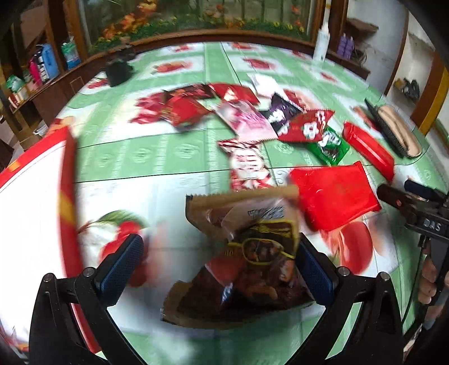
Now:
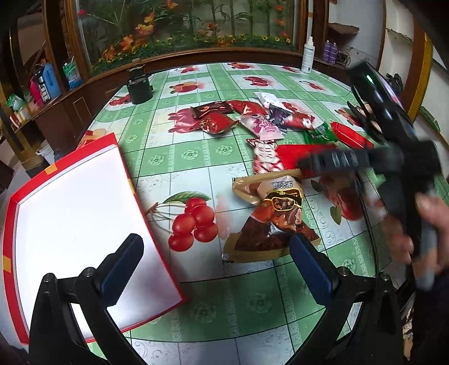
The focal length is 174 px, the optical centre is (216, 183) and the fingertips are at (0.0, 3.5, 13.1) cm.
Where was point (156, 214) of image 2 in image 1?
[85, 236]
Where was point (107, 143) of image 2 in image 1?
[59, 139]
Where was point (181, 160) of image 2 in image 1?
[129, 163]
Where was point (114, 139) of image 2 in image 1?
[66, 134]
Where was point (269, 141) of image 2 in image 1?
[252, 143]
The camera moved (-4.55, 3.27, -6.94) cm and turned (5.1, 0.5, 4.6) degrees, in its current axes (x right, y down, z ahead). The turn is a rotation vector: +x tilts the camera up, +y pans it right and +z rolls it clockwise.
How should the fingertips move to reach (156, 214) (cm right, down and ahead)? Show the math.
Match in image 1: (85, 236)
Lens distortion: too large to triangulate
Depth by eye ≈ 18.3 cm
Right of the camera ≈ -6.6 cm
Down from the camera ≈ 3.4 cm
Offset = (right, down, depth) − fingertips = (-6.6, 3.4, 18.3) − (0.0, 3.5, 13.1) = (-6.6, -0.1, 5.2) cm
Would the fingertips close on that exact spot? no
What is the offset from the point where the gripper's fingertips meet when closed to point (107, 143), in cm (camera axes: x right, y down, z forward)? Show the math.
Match in image 1: (59, 139)
Lens distortion: too large to triangulate
Depth by eye ≈ 24.1 cm
Right of the camera ≈ -17.9 cm
Down from the camera ≈ -6.7 cm
Offset = (right, down, depth) − fingertips = (-17.9, -6.7, 24.1) − (0.0, 3.5, 13.1) = (-17.9, -10.2, 11.0) cm
Would the fingertips close on that exact spot? no
